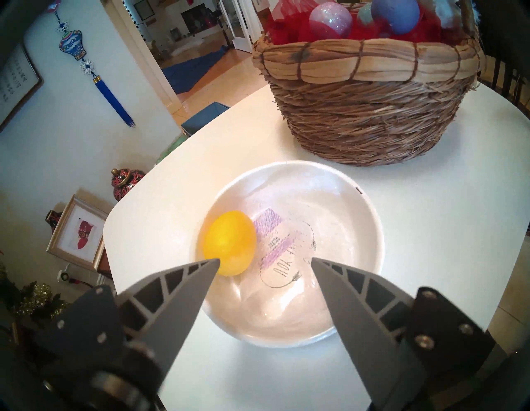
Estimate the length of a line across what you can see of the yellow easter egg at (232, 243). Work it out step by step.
Real size: about 4.6 cm
Edge pixels: (213, 221), (249, 264)
Size in pixels = sqrt((249 - 213)^2 + (264 - 221)^2) = 56 px
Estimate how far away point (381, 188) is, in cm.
19.6
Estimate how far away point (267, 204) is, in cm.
19.3
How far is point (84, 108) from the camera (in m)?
0.87
